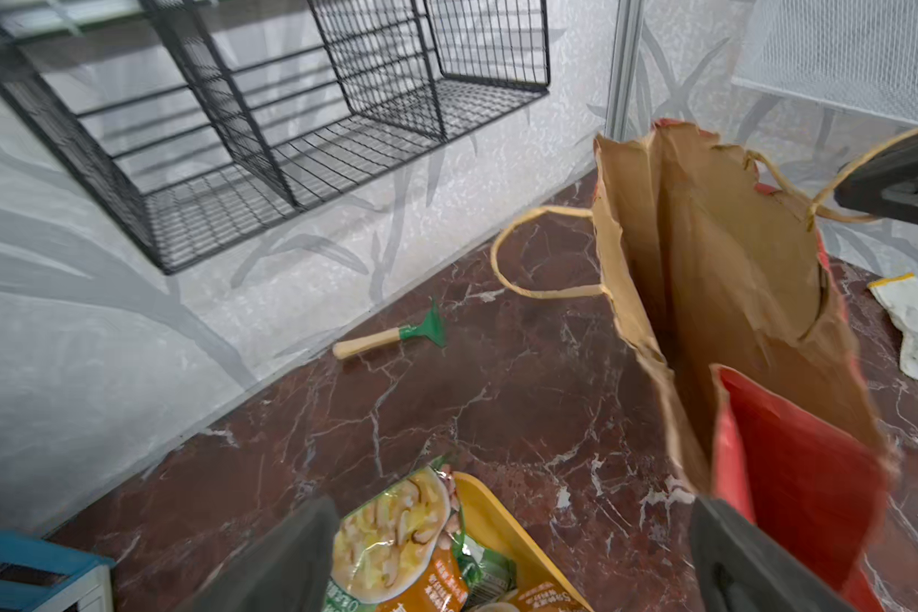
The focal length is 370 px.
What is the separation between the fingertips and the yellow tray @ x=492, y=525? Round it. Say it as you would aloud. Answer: thirty centimetres
